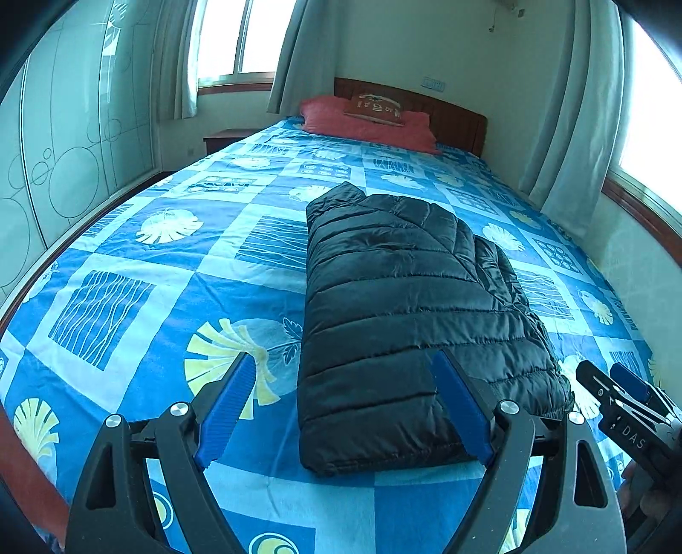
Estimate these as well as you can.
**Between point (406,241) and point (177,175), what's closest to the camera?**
Point (406,241) is closest.

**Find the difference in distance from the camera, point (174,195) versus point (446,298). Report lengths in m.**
It's 0.257 m farther away.

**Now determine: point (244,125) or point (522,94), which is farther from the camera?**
Point (244,125) is further.

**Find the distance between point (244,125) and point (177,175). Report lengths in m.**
That's roughly 1.352 m.

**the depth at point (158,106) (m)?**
I'd estimate 1.352 m.

